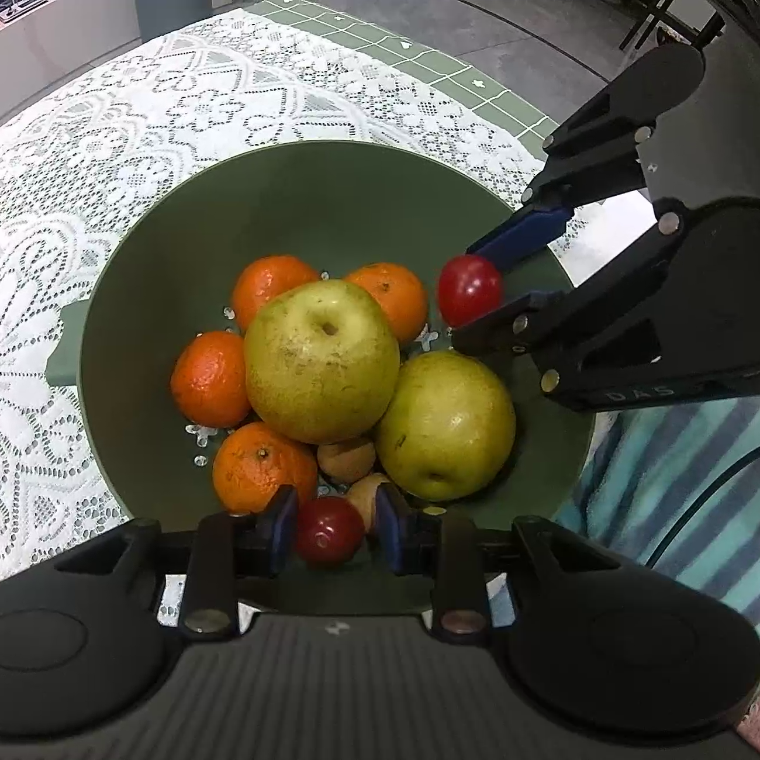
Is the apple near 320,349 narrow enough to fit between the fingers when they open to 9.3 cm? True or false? true
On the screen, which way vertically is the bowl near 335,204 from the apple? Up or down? up
